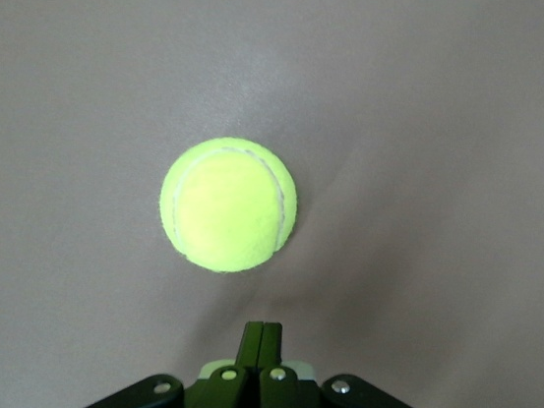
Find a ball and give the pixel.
[229, 204]
